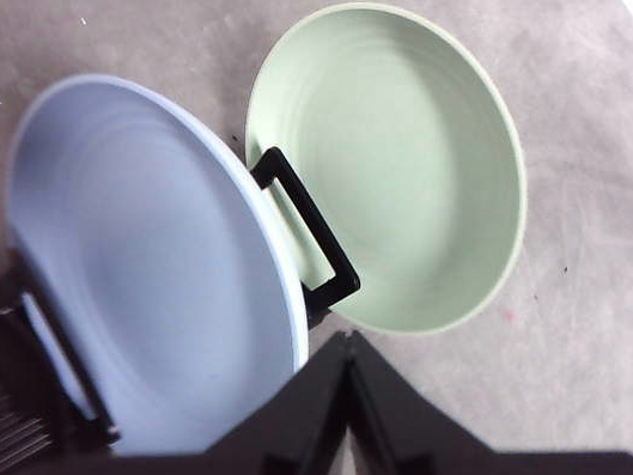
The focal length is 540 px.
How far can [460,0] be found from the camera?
586mm

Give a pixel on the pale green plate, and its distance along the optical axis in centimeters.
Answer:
(391,166), 33.1 centimeters

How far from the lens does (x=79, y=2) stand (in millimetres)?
426

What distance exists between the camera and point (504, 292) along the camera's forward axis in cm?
47.1

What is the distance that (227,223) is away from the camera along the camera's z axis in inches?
9.61

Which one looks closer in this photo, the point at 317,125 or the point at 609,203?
the point at 317,125

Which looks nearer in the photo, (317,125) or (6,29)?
(317,125)

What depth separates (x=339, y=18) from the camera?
30.7 cm

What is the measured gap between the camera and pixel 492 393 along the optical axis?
43.1 cm

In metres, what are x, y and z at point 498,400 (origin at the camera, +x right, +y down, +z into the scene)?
(0.146, 0.131, 0.431)

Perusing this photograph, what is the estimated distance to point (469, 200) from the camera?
11.46 inches

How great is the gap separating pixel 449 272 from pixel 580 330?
0.25 metres

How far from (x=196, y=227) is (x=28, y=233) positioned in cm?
10.5

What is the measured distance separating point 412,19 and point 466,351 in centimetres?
26.8

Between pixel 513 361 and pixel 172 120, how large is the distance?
1.142ft

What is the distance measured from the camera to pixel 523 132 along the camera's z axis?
1.809 feet

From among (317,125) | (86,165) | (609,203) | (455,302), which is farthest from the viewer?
(609,203)

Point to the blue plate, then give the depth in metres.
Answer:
(147,273), 0.283 metres

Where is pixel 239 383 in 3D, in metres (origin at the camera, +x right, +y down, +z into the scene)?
(-0.036, 0.069, 0.258)
